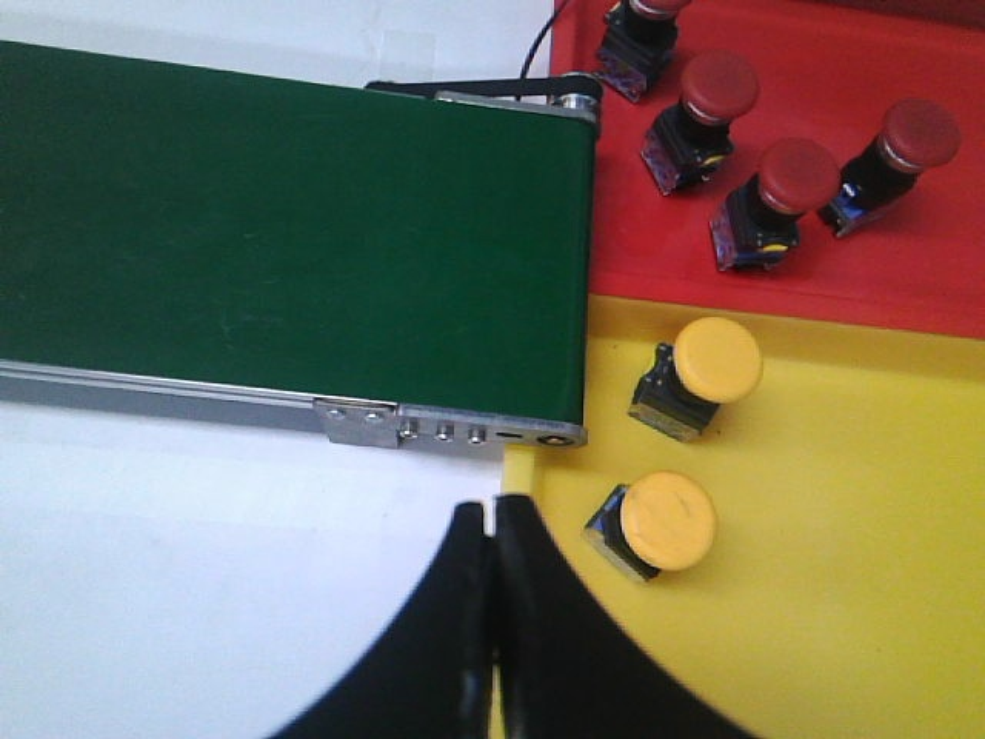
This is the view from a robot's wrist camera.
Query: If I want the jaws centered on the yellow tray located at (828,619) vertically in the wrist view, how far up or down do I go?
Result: down 6.8 inches
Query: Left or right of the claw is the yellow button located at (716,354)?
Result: right
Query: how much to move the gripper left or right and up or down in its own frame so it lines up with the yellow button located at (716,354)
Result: right 3.6 inches, then down 1.7 inches
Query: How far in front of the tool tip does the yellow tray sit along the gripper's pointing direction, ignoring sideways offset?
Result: 7.7 inches
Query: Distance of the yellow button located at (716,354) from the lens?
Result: 12.6 inches
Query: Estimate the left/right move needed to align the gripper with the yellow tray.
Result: right 6.1 inches
